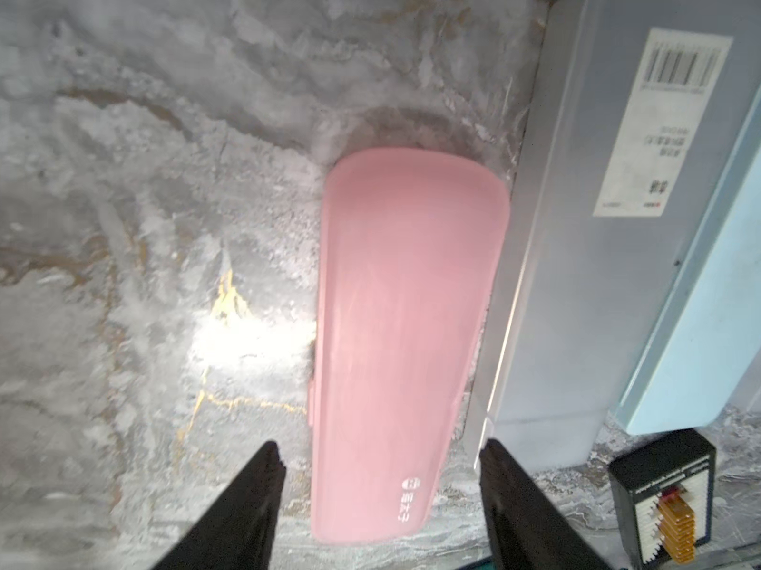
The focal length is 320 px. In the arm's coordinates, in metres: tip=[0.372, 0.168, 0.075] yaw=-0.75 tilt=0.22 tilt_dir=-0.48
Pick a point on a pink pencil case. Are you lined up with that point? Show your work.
Pink pencil case: pixel (405, 320)
Going straight down, the gripper lands at: (364, 360)
Offset right in the image ~ 0.018 m
Offset up in the image ~ 0.018 m
Image right, in the arm's axes = (cos(yaw), sin(yaw)) = (cos(-0.75), sin(-0.75)) = (0.732, -0.682)
Image up, in the arm's axes = (-sin(yaw), cos(yaw)) = (0.682, 0.732)
Move = offset right * image right + offset up * image up = 0.018 * (0.732, -0.682) + 0.018 * (0.682, 0.732) = (0.025, 0.001) m
Target = tip + move = (0.372, 0.168) + (0.025, 0.001) = (0.397, 0.169) m
Distance to move = sqrt(0.025**2 + 0.001**2) = 0.025 m
Lined up (within 0.02 m)? 0.025 >= 0.02, so no
